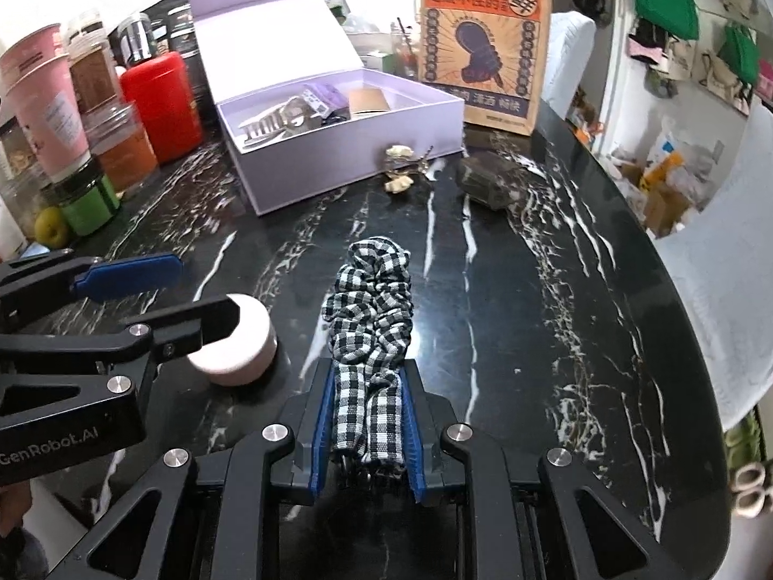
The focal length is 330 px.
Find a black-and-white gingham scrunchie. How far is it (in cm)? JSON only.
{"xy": [369, 308], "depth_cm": 12.4}
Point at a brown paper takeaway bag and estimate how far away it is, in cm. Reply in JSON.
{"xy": [486, 6], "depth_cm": 26.2}
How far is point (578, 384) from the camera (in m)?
0.15
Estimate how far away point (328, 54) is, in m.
0.41
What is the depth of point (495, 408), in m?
0.14
